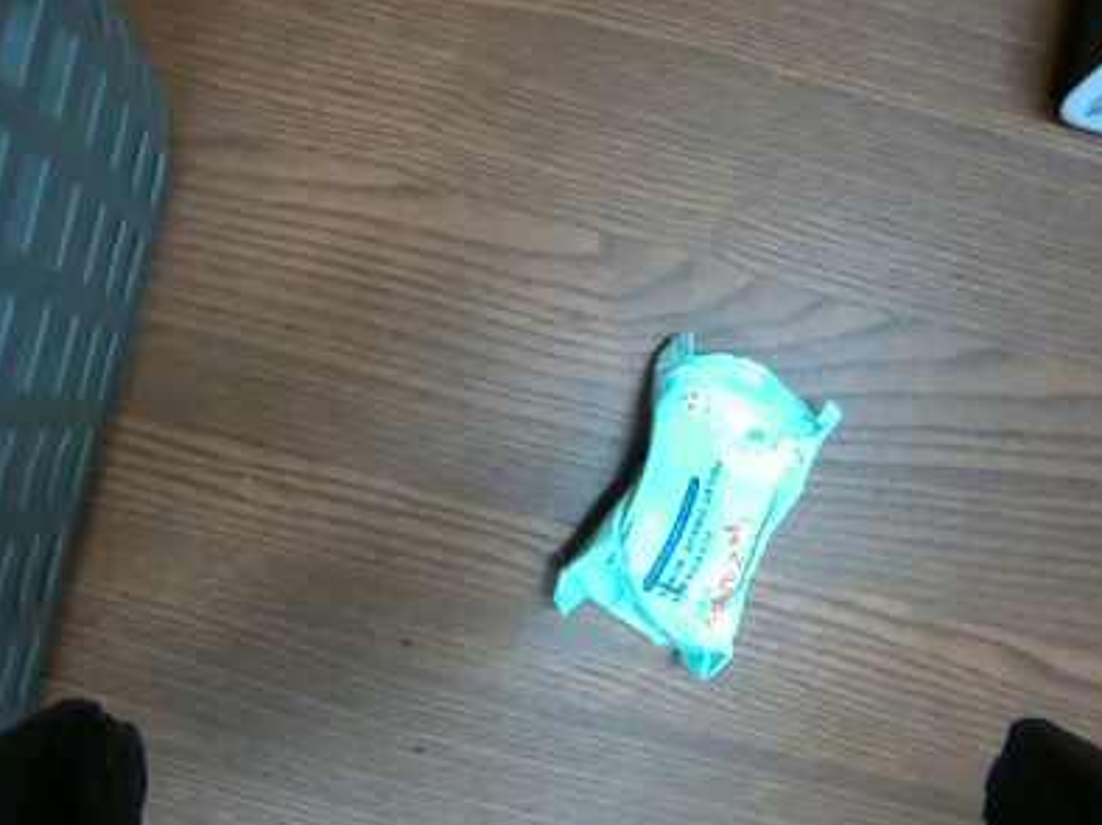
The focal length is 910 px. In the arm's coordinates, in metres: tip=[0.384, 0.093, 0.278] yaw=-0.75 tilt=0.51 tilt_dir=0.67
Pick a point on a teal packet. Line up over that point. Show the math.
Teal packet: pixel (661, 569)
Where the gripper would land: (501, 549)
Gap right in the image ≈ 0.061 m
Gap up in the image ≈ -0.005 m
Image right, in the arm's axes = (cos(yaw), sin(yaw)) = (cos(-0.75), sin(-0.75)) = (0.732, -0.682)
Image up, in the arm's axes = (-sin(yaw), cos(yaw)) = (0.682, 0.732)
Move = gap right * image right + gap up * image up = 0.061 * (0.732, -0.682) + (-0.005) * (0.682, 0.732) = (0.041, -0.045) m
New position = tip + move = (0.384, 0.093) + (0.041, -0.045) = (0.425, 0.048) m
Distance to move = sqrt(0.041^2 + (-0.045)^2) = 0.061 m
Lined up before moving (within 0.02 m)? 0.061 >= 0.02, so no
